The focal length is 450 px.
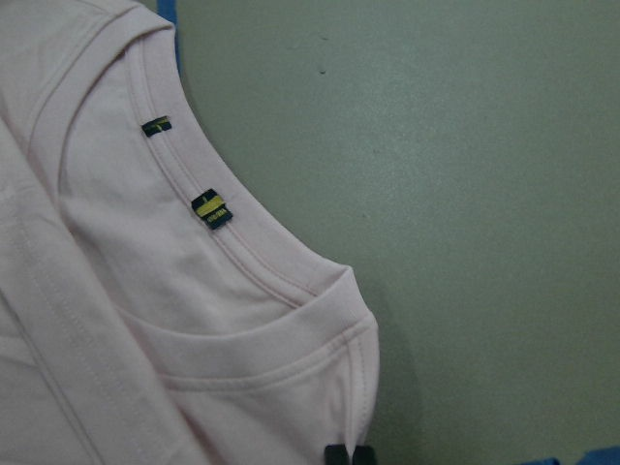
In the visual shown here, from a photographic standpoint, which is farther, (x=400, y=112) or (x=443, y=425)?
(x=400, y=112)

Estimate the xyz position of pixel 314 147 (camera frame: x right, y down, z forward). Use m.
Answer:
(0.001, -0.038, 0.205)

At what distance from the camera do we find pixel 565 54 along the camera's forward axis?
22.4 centimetres

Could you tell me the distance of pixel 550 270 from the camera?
185 mm

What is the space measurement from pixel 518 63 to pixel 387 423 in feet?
0.59

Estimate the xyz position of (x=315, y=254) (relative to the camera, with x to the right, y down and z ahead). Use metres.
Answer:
(0.002, 0.010, 0.185)

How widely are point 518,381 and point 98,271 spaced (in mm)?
172

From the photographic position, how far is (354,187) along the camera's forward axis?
199 millimetres

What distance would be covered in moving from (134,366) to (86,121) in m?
0.12

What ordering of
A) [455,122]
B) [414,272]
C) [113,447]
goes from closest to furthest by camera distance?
[113,447], [414,272], [455,122]

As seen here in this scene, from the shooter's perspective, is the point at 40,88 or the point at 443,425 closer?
the point at 443,425

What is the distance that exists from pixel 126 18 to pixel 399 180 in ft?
0.53

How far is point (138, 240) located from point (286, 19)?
0.443 ft

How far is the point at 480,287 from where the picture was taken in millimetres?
183

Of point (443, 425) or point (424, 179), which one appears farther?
point (424, 179)

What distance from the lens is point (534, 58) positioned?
0.22 metres

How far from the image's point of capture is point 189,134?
20.6 centimetres

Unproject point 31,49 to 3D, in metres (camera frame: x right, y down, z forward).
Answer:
(-0.140, -0.091, 0.224)

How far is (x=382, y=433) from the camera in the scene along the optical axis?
0.16 meters

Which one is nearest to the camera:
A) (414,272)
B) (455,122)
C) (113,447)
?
(113,447)

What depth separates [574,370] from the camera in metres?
0.17

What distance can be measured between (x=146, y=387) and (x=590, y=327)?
0.563 feet

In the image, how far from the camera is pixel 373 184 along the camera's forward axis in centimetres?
19.9
